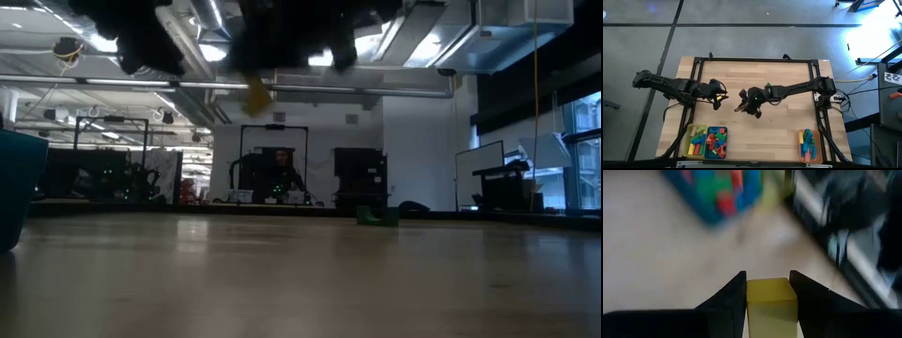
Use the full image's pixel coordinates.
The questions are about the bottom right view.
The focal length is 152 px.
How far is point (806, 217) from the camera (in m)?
0.42
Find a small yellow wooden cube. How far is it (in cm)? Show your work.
Position in the image: (771, 301)
Endpoints: (746, 309), (797, 307)
Apparent size = √((797 - 746)² + (309 - 307)²) = 51 px
Real size ≈ 2.9 cm
Depth = focal length · real size / apparent size = 152 · 2.9 / 51 = 8.6 cm
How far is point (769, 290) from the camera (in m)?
0.09
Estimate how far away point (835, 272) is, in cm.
43.3
